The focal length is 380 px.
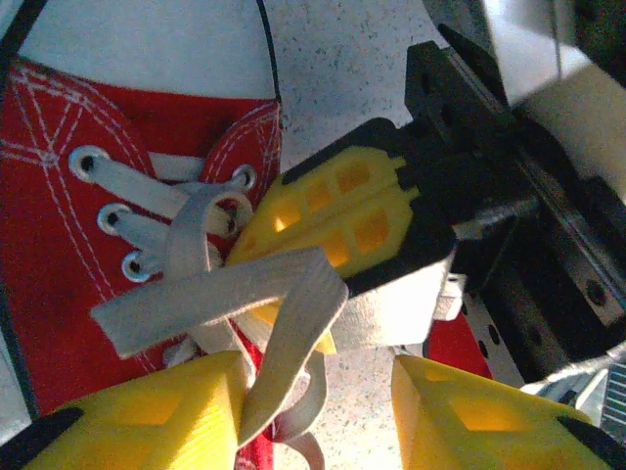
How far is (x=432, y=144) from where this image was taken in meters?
0.108

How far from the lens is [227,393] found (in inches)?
3.10

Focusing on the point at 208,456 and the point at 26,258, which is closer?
the point at 208,456

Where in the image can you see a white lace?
(224,294)

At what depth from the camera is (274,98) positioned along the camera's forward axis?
0.394ft

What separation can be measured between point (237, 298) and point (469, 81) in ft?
0.300

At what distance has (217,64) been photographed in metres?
0.105

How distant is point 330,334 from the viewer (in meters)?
0.108

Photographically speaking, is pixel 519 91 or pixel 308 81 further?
pixel 308 81

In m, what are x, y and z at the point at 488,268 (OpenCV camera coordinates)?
(0.050, 0.010, 0.108)

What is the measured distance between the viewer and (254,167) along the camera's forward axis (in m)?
0.123

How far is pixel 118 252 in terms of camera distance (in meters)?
0.108

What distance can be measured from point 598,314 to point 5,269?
5.56 inches

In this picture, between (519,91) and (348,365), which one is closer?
(519,91)

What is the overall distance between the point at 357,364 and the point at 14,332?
17.9cm

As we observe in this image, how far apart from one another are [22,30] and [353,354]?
206 mm

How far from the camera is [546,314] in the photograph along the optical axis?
9.2 centimetres

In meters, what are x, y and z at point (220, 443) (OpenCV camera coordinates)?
(-0.018, 0.041, 0.075)
